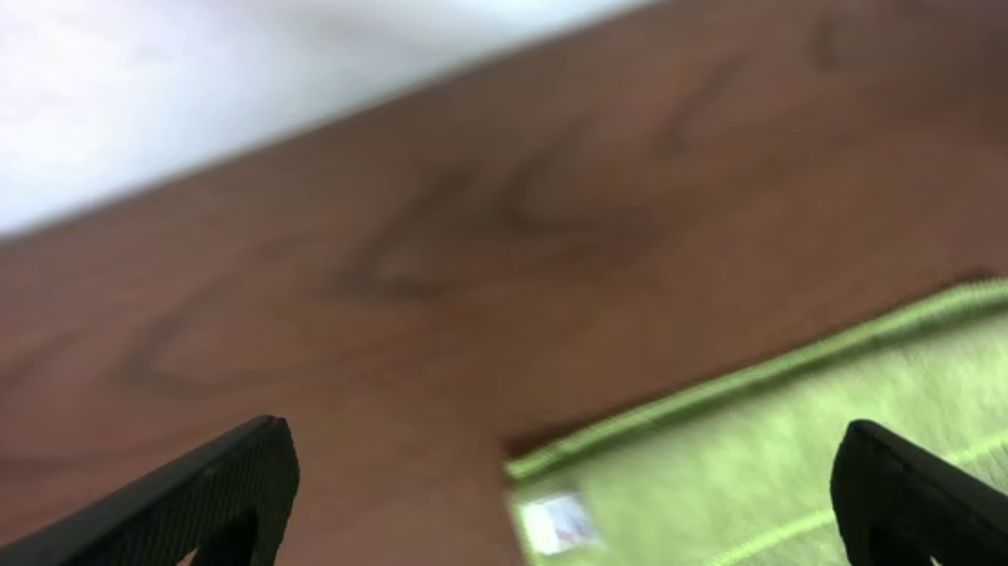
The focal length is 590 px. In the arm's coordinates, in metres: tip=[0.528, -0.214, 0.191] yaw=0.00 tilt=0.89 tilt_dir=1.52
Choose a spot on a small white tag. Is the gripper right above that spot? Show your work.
Small white tag: pixel (558, 523)
Where the gripper would land: (527, 490)
Gap right in the image ≈ 0.013 m
Gap up in the image ≈ -0.014 m
Image right, in the arm's axes = (cos(yaw), sin(yaw)) = (cos(0.00), sin(0.00)) = (1.000, 0.000)
Image up, in the arm's axes = (-sin(yaw), cos(yaw)) = (0.000, 1.000)
Move = gap right × image right + gap up × image up = 0.013 × (1.000, 0.000) + (-0.014) × (0.000, 1.000) = (0.013, -0.014) m
Target = tip + move = (0.528, -0.214) + (0.013, -0.014) = (0.541, -0.228) m
Length of the move = √(0.013² + (-0.014)²) = 0.019 m
Lined up (within 0.02 m)? 0.019 < 0.02, so yes
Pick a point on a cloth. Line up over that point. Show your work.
Cloth: pixel (686, 483)
Where the gripper would land: (527, 490)
Gap right in the image ≈ 0.071 m
Gap up in the image ≈ 0.003 m
Image right, in the arm's axes = (cos(yaw), sin(yaw)) = (cos(0.00), sin(0.00)) = (1.000, 0.000)
Image up, in the arm's axes = (-sin(yaw), cos(yaw)) = (0.000, 1.000)
Move = gap right × image right + gap up × image up = 0.071 × (1.000, 0.000) + 0.003 × (0.000, 1.000) = (0.071, 0.003) m
Target = tip + move = (0.528, -0.214) + (0.071, 0.003) = (0.599, -0.211) m
Length of the move = √(0.071² + 0.003²) = 0.071 m
Lined up before the move (within 0.02 m)? 0.071 ≥ 0.02, so no
